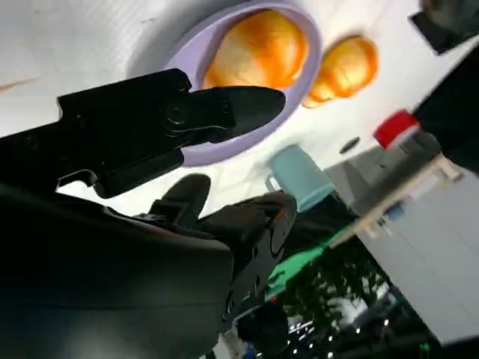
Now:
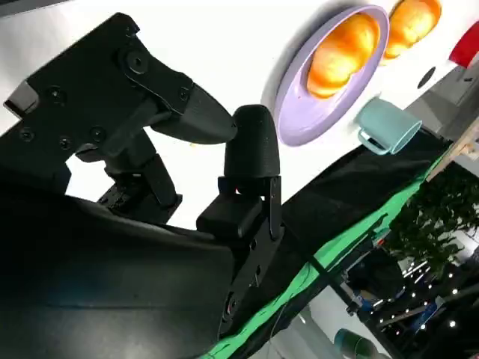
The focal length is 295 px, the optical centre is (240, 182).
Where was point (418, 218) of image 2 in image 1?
[316, 279]
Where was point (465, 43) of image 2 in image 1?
[389, 126]
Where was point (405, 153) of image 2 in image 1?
[313, 215]
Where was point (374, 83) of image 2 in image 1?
[294, 124]
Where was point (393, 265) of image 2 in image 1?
[282, 319]
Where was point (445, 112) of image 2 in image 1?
[359, 188]
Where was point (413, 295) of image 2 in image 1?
[294, 351]
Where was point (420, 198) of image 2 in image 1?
[321, 261]
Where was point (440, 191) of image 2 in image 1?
[339, 259]
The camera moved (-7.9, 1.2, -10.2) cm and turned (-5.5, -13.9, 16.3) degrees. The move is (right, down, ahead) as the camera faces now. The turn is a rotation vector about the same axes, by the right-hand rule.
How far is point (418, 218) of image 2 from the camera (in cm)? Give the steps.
In image 1: (316, 279)
Lens distortion: small
Without the rotation = (316, 279) rotated by (5.5, 13.9, -16.3) degrees = (419, 220)
Parallax in y = 220 − 218 = 2 px, too small to triangulate
Estimated depth ≈ 394.5 cm
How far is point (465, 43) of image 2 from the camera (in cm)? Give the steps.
In image 1: (389, 126)
Lens distortion: small
Without the rotation = (389, 126) rotated by (5.5, 13.9, -16.3) degrees = (467, 24)
Parallax in y = 24 − 43 = -19 px
Pixels from centre = 24 − 182 = -158 px
Depth = (focal length × move down − pixels from centre × move ahead) ÷ parallax = (295 × 1.2 − (-158) × (-10.2)) ÷ (-19) = (354 − 1611.6) ÷ (-19) = -1257.6 ÷ (-19) = 66.2 cm
